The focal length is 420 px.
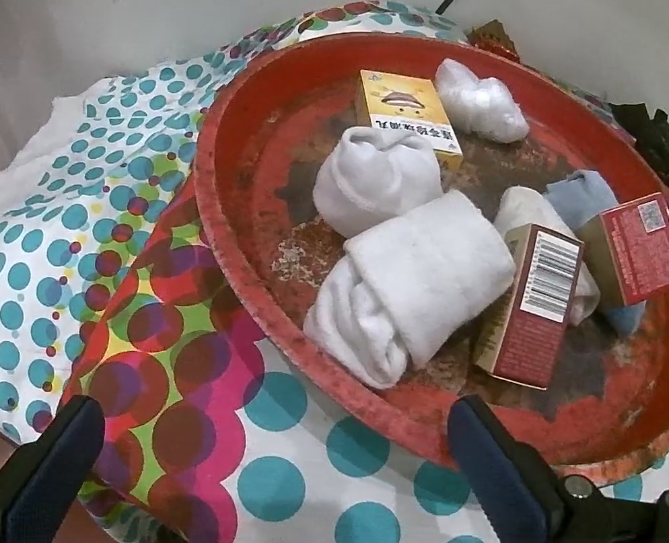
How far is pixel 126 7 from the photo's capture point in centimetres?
44.6

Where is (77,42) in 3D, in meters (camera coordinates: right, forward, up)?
(-0.399, 0.500, 0.381)

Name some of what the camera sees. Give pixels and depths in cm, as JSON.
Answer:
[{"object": "red tray", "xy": [225, 227], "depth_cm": 14.9}, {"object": "yellow box", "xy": [406, 113], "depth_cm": 22.8}]

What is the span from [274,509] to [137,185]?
0.994 feet

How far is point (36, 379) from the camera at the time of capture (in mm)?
262

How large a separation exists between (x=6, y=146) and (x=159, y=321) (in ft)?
3.246

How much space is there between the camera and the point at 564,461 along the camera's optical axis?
15.0 cm

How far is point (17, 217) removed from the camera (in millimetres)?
314

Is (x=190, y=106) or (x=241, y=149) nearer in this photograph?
(x=241, y=149)

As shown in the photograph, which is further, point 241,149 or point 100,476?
point 241,149

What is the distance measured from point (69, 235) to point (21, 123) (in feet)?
2.181

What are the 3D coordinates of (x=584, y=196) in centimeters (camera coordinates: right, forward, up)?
(14.2, 20.1, 4.2)

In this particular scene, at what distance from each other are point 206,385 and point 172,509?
0.051 meters

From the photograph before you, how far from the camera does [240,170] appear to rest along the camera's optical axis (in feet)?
0.726

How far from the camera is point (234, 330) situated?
0.169 meters

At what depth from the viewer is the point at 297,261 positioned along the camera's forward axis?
192mm

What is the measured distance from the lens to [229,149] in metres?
0.208

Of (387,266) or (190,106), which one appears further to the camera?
(190,106)
